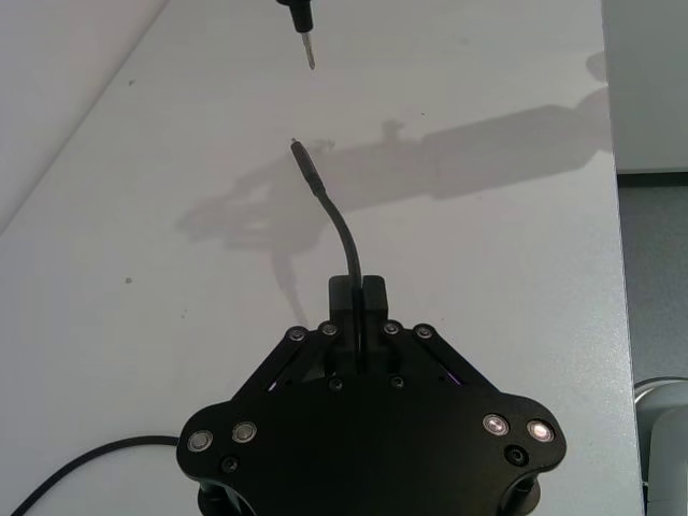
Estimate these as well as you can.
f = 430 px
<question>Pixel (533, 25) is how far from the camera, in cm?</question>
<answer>about 32.6 centimetres</answer>
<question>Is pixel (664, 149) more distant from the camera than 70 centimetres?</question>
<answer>yes</answer>
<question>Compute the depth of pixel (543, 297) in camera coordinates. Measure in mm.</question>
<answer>about 211 millimetres</answer>
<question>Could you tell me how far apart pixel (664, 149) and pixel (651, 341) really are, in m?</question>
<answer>about 0.431 metres</answer>
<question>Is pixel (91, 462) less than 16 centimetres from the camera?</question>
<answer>no</answer>
